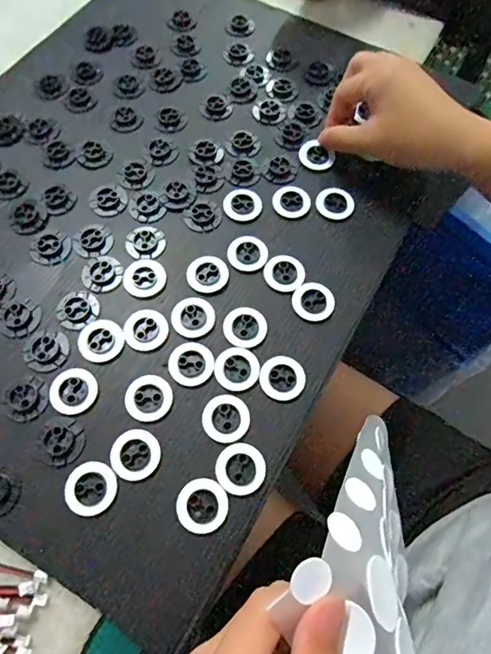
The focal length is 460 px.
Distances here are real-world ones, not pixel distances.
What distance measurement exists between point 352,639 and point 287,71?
406 millimetres

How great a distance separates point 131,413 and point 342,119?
26.4 cm

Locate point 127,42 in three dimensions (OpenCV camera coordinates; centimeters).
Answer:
(-10.4, -25.0, 40.0)

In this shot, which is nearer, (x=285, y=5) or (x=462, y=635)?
(x=462, y=635)

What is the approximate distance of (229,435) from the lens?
271 mm

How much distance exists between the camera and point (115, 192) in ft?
1.108

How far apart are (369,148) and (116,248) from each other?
194mm

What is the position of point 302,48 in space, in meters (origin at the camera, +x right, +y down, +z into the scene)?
(0.050, -0.248, 0.404)

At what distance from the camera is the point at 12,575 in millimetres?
248

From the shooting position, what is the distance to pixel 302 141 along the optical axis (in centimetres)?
36.2

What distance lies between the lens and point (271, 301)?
0.310m

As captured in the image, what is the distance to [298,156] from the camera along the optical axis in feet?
1.171

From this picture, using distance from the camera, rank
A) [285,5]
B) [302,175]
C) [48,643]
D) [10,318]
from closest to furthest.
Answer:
1. [48,643]
2. [10,318]
3. [302,175]
4. [285,5]

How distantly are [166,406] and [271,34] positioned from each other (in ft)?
1.141

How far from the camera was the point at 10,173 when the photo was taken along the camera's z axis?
342mm

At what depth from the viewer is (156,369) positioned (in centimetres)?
28.6

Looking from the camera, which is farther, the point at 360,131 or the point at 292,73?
the point at 292,73

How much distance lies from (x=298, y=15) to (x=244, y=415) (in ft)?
1.252

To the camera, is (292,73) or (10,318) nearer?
(10,318)

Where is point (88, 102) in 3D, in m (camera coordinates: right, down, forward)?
(-0.129, -0.184, 0.372)

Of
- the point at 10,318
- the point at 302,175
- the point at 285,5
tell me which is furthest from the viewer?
the point at 285,5

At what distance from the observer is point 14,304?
0.991ft

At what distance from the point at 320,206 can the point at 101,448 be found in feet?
0.740
